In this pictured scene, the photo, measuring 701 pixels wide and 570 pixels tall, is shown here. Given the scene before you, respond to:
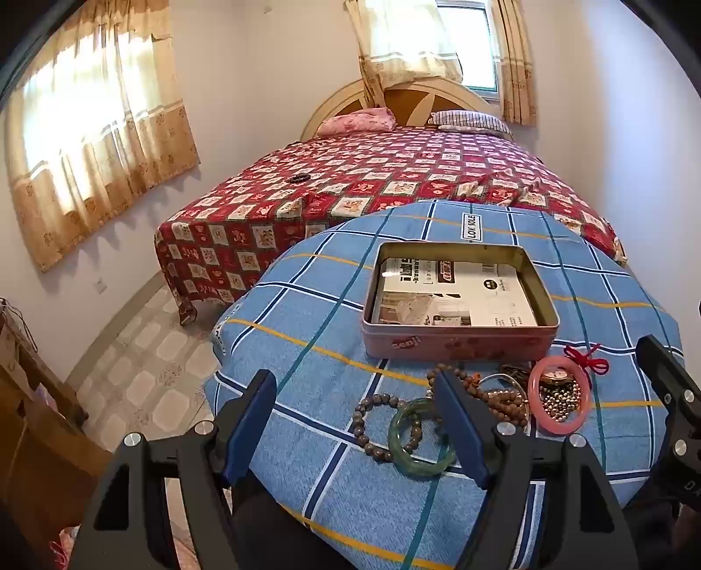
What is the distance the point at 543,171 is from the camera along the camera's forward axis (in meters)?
0.812

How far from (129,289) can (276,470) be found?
195.1cm

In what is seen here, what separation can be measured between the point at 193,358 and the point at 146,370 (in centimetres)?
32.5

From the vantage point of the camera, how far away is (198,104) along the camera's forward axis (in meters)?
1.511

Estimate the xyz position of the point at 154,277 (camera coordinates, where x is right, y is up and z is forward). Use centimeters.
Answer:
(-147.2, 18.2, 158.9)

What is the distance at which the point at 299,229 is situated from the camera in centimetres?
68.5

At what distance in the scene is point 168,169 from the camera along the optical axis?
1453mm

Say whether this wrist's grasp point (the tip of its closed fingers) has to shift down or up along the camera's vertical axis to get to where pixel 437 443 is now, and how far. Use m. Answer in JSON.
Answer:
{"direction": "down", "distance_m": 0.079}

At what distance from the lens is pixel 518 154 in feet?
3.325

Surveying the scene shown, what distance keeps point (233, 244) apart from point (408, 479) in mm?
811

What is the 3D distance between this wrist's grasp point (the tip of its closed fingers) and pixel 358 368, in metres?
0.131

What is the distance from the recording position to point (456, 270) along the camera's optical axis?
345 millimetres

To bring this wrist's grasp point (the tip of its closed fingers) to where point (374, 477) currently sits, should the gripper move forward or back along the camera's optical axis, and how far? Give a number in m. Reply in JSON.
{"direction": "forward", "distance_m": 0.037}

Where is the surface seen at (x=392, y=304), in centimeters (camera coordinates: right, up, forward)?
(4.7, -0.3, 32.0)

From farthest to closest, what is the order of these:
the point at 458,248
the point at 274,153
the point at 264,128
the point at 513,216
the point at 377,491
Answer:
1. the point at 264,128
2. the point at 274,153
3. the point at 513,216
4. the point at 458,248
5. the point at 377,491

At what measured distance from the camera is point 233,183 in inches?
42.38

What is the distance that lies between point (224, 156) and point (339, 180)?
76.54 inches

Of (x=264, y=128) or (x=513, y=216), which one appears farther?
(x=264, y=128)

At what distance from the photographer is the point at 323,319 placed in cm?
31.0

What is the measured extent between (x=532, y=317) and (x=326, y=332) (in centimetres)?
24.1

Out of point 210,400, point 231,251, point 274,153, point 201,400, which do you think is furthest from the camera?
point 274,153

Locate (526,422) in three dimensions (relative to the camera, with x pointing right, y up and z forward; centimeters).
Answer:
(14.0, -9.8, 17.0)

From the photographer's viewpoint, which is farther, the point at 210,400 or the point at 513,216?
the point at 513,216

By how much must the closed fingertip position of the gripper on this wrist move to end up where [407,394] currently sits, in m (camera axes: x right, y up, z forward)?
(0.049, -0.049, 0.101)

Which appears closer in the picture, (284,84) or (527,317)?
(527,317)

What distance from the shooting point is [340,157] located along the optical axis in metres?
1.089

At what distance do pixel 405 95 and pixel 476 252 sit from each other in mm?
2238
